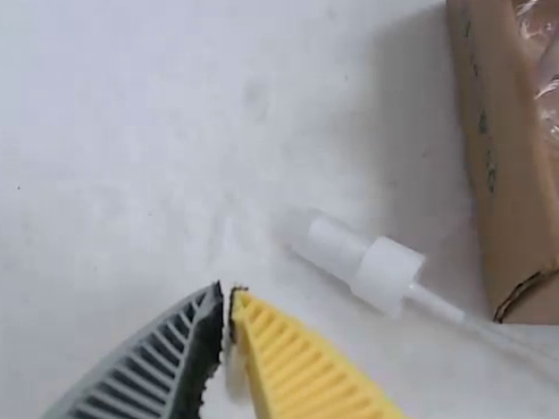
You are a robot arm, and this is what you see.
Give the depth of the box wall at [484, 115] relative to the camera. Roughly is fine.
The range from the camera to the box wall at [484, 115] is 7 inches.
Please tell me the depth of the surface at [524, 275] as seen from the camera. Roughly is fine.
In camera coordinates, the surface at [524, 275] has a depth of 6 inches.
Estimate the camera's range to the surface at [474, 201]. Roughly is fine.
From where the picture was taken, the surface at [474, 201] is about 8 inches away.
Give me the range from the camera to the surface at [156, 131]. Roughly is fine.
Relative to the camera, the surface at [156, 131] sits at a depth of 9 inches.
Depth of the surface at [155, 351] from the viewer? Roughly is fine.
Seen from the camera, the surface at [155, 351] lies at a depth of 4 inches.
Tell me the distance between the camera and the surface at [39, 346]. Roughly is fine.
From the lens, the surface at [39, 346] is about 7 inches away.
